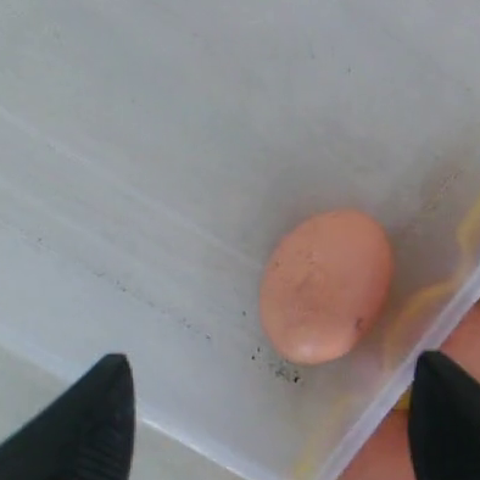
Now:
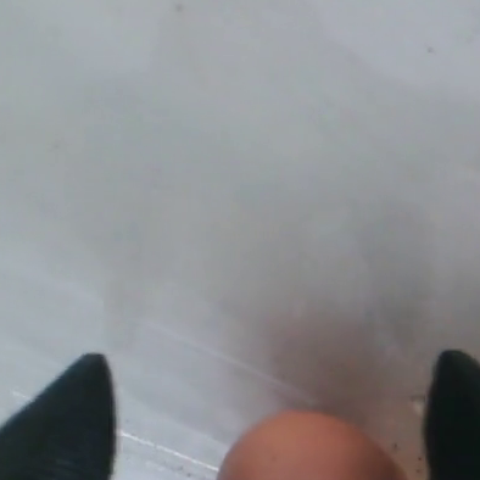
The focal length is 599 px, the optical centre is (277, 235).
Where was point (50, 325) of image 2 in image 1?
[177, 279]
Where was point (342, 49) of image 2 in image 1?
[324, 116]
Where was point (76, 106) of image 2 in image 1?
[198, 153]
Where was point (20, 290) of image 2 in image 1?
[163, 257]
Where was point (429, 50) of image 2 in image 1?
[365, 114]
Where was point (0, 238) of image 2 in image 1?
[155, 226]
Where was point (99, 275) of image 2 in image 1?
[205, 246]
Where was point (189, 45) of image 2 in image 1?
[252, 120]
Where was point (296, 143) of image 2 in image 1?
[306, 164]
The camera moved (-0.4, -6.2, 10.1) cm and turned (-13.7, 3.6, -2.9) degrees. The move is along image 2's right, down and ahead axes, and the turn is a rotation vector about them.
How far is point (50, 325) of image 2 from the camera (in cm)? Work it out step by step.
Match in image 1: (177, 279)
Lens distortion: small
Without the rotation = (177, 279) rotated by (13.7, -3.6, 2.9) degrees = (138, 128)
Shift in y = 128 - 325 = -197 px
Pixels from centre = 128 - 235 = -107 px
Depth = (focal length · move down - pixels from centre · move ahead) / shift = (599 · (-6.2) - (-107) · 10.1) / (-197) = (-3713.8 - (-1080.7)) / (-197) = -2633.1 / (-197) = 13.4 cm
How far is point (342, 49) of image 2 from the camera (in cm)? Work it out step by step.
Match in image 1: (324, 116)
Lens distortion: small
Without the rotation = (324, 116) rotated by (13.7, -3.6, 2.9) degrees = (299, -41)
Shift in y = -41 - 49 = -90 px
Pixels from centre = -41 - 235 = -276 px
Depth = (focal length · move down - pixels from centre · move ahead) / shift = (599 · (-6.2) - (-276) · 10.1) / (-90) = (-3713.8 - (-2787.6)) / (-90) = -926.2 / (-90) = 10.3 cm
